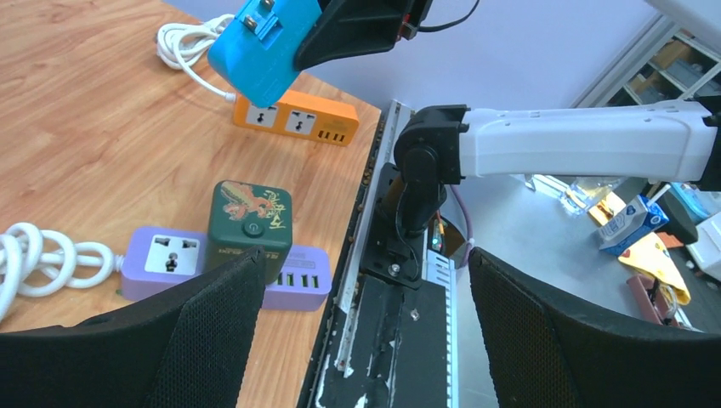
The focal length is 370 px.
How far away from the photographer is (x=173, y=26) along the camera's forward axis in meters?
0.459

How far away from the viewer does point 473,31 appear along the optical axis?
59.5cm

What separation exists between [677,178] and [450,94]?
42.8cm

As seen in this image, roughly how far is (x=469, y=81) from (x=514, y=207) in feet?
0.776

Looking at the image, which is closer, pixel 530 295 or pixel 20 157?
pixel 530 295

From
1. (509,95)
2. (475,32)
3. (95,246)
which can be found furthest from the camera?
(509,95)

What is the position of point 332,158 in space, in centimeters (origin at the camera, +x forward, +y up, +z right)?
(49.4, 6.6, -4.6)

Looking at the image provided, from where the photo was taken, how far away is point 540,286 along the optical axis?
10.2 cm

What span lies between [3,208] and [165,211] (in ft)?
0.356

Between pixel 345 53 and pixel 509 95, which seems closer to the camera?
pixel 345 53

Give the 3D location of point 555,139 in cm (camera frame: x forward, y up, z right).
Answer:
(32.1, 6.0, 16.6)

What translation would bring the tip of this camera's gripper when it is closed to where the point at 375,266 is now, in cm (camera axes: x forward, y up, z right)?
(24.0, -4.4, 1.0)

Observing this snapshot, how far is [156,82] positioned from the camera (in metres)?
0.444

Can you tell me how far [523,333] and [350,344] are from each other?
0.253 meters

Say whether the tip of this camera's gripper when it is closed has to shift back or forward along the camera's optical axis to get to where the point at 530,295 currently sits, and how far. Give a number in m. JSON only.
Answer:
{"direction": "back", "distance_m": 0.055}

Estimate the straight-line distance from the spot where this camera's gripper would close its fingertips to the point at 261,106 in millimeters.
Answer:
116

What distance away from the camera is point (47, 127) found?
0.339m

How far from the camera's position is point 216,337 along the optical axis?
10.2 cm

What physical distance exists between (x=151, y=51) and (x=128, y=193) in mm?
256

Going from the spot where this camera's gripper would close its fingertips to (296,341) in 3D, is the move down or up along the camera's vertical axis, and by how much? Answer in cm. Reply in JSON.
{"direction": "down", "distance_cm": 9.3}

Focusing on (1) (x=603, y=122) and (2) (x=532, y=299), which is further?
(1) (x=603, y=122)

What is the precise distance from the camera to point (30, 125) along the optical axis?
0.333 metres

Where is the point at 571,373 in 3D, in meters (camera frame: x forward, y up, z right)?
(0.073, -0.033, 0.041)

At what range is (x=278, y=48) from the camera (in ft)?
0.635

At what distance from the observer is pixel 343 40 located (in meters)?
0.232

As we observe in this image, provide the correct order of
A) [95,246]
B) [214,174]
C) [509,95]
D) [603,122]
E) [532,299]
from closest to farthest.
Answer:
[532,299]
[95,246]
[603,122]
[214,174]
[509,95]

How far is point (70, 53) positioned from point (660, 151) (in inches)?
23.81
